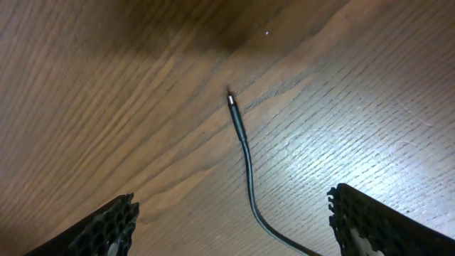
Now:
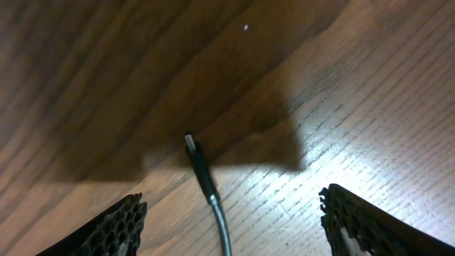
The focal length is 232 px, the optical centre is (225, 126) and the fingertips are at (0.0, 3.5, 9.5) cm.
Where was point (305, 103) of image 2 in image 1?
[303, 80]
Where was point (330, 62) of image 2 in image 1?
[319, 55]
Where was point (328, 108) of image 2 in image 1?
[318, 83]
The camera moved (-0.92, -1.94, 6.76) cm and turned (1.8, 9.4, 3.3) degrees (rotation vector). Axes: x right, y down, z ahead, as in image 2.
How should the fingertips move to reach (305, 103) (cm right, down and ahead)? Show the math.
Match in image 1: (303, 80)
Lens distortion: small
With the camera's turn undone = (303, 80) rotated by (-1.8, -9.4, -3.3) degrees = (260, 86)
Parallax in x = 260 - 305 = -45 px
Pixels from centre = 260 - 225 = 35 px
Depth = (focal length * move right - pixels from centre * move ahead) / parallax = (232 * (-0.92) - 35 * 6.76) / (-45) = (-213.44 - 236.6) / (-45) = -450.04 / (-45) = 10.0 cm
Right of the camera = (x - centre x) * depth / focal length = (305 - 225) * 10.0 / 232 = 3.4 cm
Down from the camera = (y - centre y) * depth / focal length = (103 - 126) * 10.0 / 232 = -1.0 cm
Offset = (right, down, depth) - fingertips = (3.4, -1.0, 10.0) - (0.0, 3.5, 9.5) = (3.4, -4.5, 0.5) cm
If I closed now, would that point be between the fingertips? no
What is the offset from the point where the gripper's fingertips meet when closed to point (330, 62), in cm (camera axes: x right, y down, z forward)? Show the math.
Match in image 1: (319, 55)
Lens distortion: small
With the camera's turn undone = (319, 55) rotated by (-1.8, -9.4, -3.3) degrees = (273, 62)
Parallax in x = 273 - 330 = -57 px
Pixels from centre = 273 - 225 = 48 px
Depth = (focal length * move right - pixels from centre * move ahead) / parallax = (232 * (-0.92) - 48 * 6.76) / (-57) = (-213.44 - 324.48) / (-57) = -537.92 / (-57) = 9.4 cm
Right of the camera = (x - centre x) * depth / focal length = (330 - 225) * 9.4 / 232 = 4.3 cm
Down from the camera = (y - centre y) * depth / focal length = (62 - 126) * 9.4 / 232 = -2.6 cm
Offset = (right, down, depth) - fingertips = (4.3, -2.6, 9.4) - (0.0, 3.5, 9.5) = (4.3, -6.1, -0.1) cm
If I closed now, would that point be between the fingertips? no
